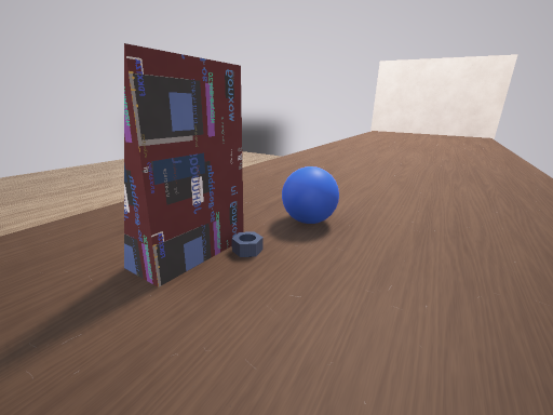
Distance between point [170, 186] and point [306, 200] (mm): 145
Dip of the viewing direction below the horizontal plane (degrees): 20
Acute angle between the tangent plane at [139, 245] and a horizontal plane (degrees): 90
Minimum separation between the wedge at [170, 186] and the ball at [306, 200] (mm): 56
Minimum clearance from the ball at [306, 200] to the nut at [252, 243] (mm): 56
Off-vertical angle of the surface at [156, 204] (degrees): 0
